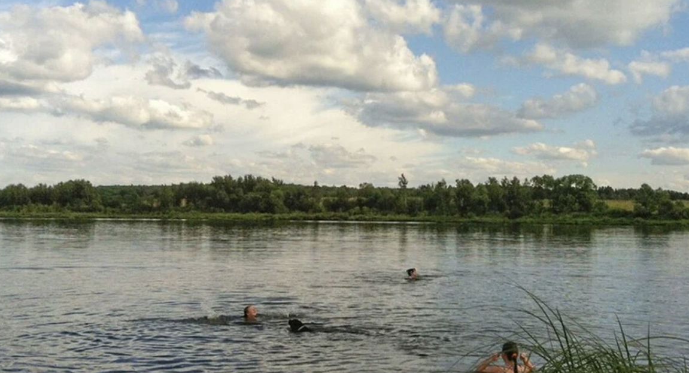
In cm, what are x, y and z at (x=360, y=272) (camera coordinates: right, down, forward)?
(108, 595, 5023)

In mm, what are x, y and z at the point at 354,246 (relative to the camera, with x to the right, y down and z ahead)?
(1105, 6550, 78238)

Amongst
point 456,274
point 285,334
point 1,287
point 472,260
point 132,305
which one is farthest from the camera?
point 472,260

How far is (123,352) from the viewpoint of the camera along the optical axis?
2319cm

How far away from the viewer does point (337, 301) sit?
116 feet

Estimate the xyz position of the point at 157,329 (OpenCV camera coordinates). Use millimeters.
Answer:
(-7081, 5412, 27488)

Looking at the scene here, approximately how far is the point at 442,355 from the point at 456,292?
55.5 ft

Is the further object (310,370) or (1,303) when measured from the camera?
(1,303)

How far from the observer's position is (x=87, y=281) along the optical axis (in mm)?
43094

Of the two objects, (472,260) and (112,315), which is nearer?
(112,315)

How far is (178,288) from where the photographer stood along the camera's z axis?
4063cm

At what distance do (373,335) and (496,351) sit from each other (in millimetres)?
4771

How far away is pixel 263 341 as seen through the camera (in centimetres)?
2559

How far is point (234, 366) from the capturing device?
21378 millimetres

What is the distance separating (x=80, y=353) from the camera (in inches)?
903

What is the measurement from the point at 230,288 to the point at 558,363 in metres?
33.1

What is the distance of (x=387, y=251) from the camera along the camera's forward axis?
70.9m

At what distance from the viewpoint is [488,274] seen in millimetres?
49398

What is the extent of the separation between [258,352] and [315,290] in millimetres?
16321

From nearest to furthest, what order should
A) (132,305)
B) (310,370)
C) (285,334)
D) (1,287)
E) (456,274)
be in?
(310,370) < (285,334) < (132,305) < (1,287) < (456,274)

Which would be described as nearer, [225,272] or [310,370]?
[310,370]

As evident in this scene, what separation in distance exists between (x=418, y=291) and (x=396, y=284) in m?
3.55

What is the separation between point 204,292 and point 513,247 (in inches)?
1823
